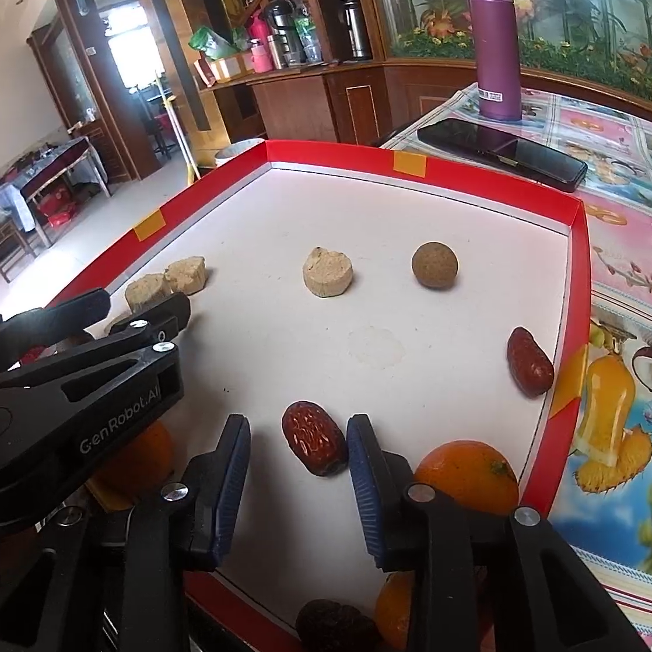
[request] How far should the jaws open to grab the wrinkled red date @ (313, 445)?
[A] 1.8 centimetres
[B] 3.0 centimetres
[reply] [A] 1.8 centimetres
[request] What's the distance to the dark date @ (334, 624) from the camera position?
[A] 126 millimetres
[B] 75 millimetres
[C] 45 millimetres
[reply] [B] 75 millimetres
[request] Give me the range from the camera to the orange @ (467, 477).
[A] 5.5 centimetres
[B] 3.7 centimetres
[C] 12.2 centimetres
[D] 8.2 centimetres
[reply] [D] 8.2 centimetres
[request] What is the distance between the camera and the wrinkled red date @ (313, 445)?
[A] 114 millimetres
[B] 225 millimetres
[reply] [A] 114 millimetres
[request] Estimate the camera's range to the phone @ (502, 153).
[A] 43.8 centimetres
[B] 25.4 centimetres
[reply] [B] 25.4 centimetres
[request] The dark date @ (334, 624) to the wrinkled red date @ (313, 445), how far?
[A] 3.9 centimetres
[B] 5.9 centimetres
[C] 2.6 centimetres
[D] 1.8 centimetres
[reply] [B] 5.9 centimetres
